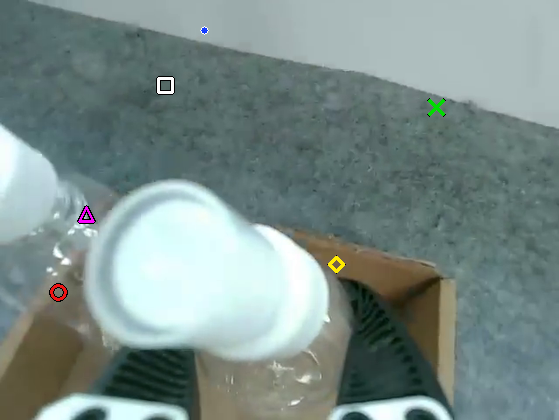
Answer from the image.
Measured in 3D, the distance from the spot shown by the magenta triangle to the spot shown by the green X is 8.8 inches.
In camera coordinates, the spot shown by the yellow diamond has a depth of 6.7 inches.
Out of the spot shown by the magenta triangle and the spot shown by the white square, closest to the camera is the spot shown by the magenta triangle.
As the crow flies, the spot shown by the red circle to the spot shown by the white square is 7.3 inches.
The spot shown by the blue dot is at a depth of 10.8 inches.
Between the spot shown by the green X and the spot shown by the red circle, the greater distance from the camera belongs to the spot shown by the green X.
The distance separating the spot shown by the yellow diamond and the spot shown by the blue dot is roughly 7.7 inches.
